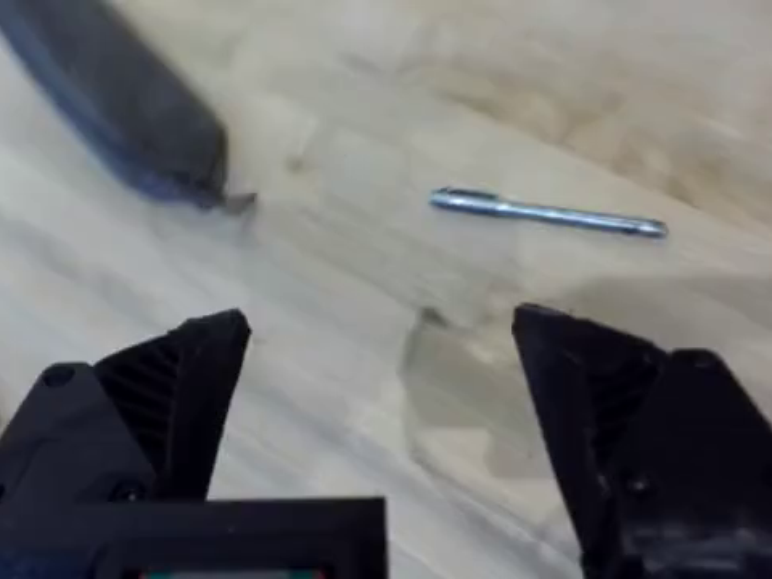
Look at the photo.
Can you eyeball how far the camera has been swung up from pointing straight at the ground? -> 15 degrees.
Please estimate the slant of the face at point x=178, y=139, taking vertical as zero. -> 21 degrees.
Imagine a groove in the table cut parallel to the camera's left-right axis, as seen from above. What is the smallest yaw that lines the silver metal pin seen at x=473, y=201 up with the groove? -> 10 degrees.
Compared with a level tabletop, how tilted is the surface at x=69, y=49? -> 62 degrees.
